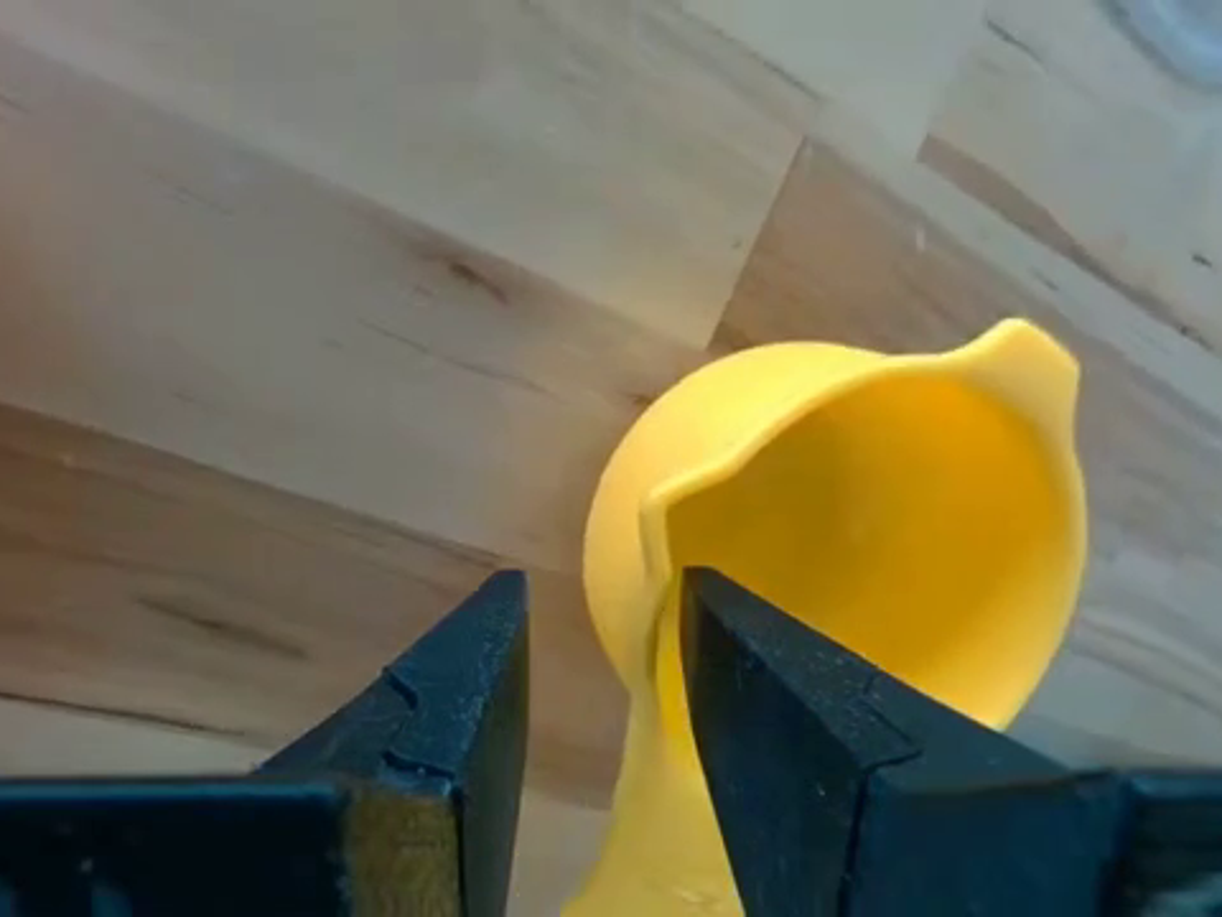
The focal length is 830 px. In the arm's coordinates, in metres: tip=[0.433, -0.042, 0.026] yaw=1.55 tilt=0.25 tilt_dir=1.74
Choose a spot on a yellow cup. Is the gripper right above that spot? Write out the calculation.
Yellow cup: at (843, 472)
Where the gripper would land: (551, 515)
Error right in the picture ≈ 0.052 m
Error up in the picture ≈ 0.005 m
Picture right, in the arm's axes = (cos(yaw), sin(yaw)) = (cos(1.55), sin(1.55)) = (0.021, 1.000)
Picture up, in the arm's axes = (-sin(yaw), cos(yaw)) = (-1.000, 0.021)
Move = error right × picture right + error up × picture up = 0.052 × (0.021, 1.000) + 0.005 × (-1.000, 0.021) = (-0.004, 0.052) m
Target = tip + move = (0.433, -0.042) + (-0.004, 0.052) = (0.429, 0.010) m
Distance to move = √((-0.004)² + 0.052²) = 0.052 m
Lined up (within 0.02 m)? 0.052 ≥ 0.02, so no
